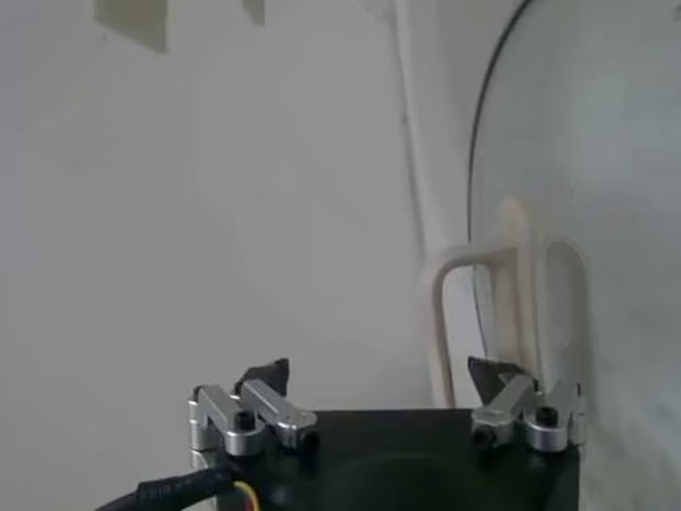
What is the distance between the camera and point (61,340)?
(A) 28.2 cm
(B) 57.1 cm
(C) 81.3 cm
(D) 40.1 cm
B
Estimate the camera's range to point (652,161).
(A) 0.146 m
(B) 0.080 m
A
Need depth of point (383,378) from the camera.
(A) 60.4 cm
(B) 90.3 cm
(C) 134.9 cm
A
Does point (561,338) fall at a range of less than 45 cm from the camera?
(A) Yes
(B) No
A
